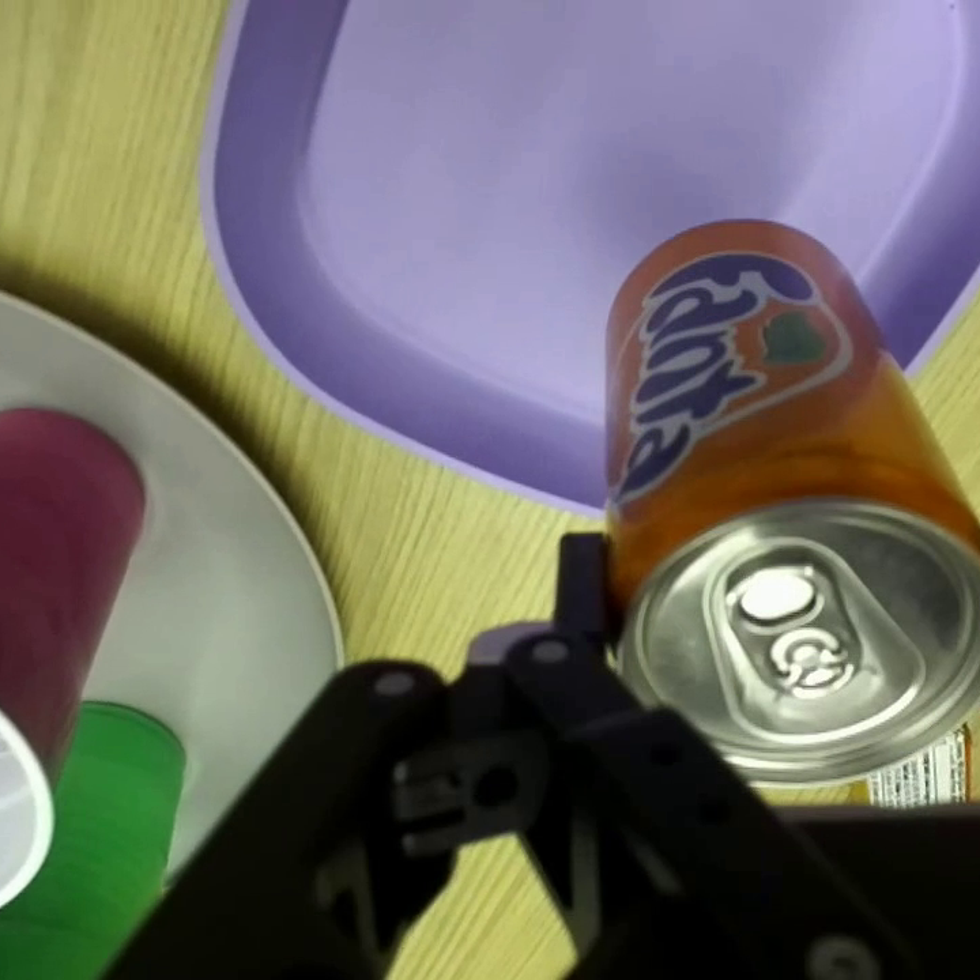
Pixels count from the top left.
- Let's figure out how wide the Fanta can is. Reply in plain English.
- The Fanta can has a width of 49 mm.
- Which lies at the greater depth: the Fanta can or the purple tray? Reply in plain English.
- Of the Fanta can and the purple tray, the one farther from the camera is the purple tray.
